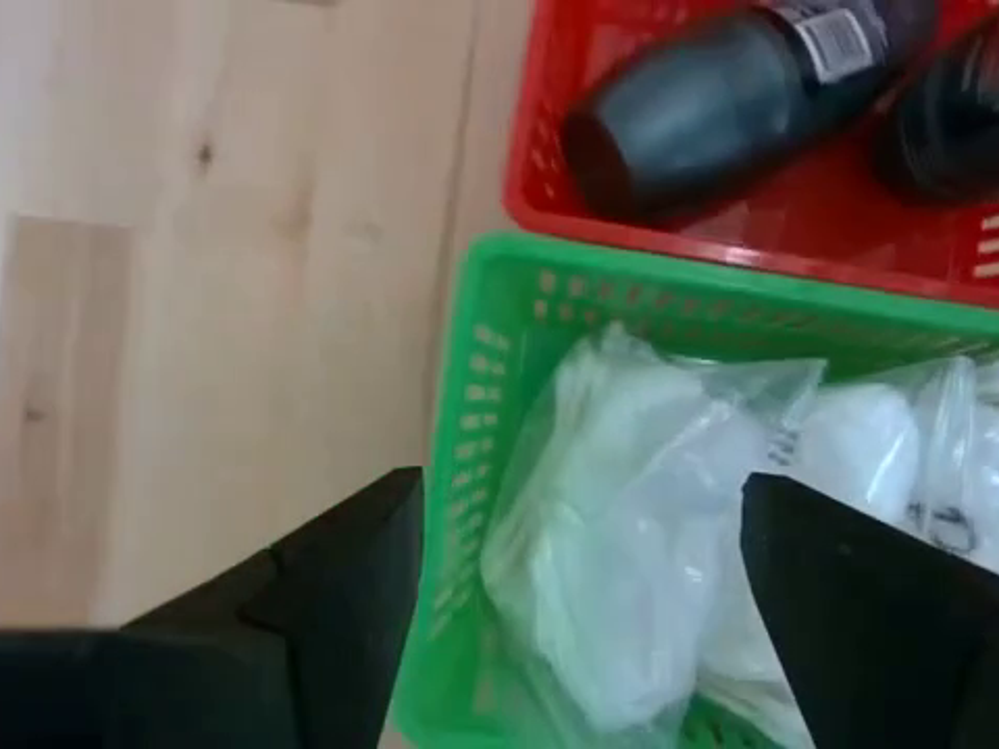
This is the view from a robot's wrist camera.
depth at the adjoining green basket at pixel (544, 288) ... 16.4 cm
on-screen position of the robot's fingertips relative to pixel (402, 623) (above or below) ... above
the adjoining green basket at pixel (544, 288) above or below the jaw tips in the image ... above
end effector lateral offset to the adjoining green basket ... left 0.4 cm
